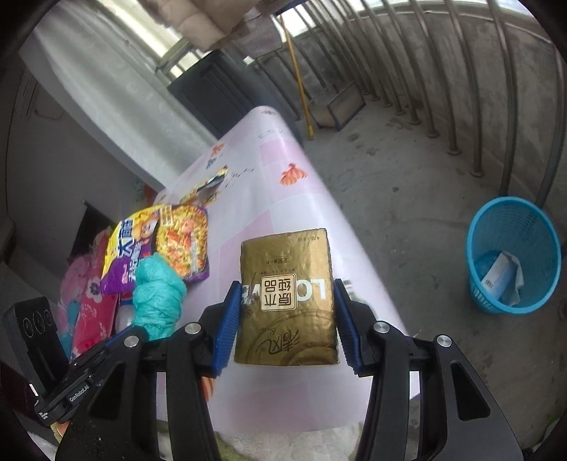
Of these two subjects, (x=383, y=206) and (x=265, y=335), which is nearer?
(x=265, y=335)

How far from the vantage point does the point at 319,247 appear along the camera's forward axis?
0.12m

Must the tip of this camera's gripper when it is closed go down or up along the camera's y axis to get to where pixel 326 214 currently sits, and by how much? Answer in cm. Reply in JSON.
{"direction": "up", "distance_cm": 5.9}

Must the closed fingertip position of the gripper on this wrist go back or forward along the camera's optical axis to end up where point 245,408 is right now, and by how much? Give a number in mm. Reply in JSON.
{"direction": "forward", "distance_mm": 28}

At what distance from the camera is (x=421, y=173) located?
2.196 ft

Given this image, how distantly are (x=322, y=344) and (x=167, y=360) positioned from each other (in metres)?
0.07

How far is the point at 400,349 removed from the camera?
63 mm

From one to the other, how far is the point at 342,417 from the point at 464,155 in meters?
0.89

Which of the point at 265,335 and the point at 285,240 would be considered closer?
the point at 265,335

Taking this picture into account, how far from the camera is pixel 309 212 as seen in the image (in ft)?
0.81

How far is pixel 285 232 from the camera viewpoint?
250 millimetres

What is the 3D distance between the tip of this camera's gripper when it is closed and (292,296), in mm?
17

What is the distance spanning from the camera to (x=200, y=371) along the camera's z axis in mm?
63

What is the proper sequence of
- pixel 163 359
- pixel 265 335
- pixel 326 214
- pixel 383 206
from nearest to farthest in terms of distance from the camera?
pixel 163 359
pixel 265 335
pixel 326 214
pixel 383 206

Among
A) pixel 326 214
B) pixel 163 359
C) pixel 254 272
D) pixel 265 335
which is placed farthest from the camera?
pixel 326 214

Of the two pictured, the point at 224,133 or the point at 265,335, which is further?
the point at 224,133

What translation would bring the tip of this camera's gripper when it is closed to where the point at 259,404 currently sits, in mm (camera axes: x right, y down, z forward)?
(-29, 121, 25)

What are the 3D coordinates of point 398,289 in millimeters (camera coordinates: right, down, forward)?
(300, 155, 539)

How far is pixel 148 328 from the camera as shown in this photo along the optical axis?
15.2 cm

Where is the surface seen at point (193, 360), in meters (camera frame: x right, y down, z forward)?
(-0.034, 0.045, 0.063)

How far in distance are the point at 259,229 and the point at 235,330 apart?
0.623 ft

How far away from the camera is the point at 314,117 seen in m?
1.19

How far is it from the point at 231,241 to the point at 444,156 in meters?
0.81

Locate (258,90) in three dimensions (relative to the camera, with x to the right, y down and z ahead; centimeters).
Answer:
(-15.3, -70.0, 89.1)

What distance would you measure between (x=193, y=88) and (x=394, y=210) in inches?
40.60

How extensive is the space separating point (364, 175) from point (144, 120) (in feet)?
3.37

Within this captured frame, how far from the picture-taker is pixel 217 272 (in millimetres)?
289
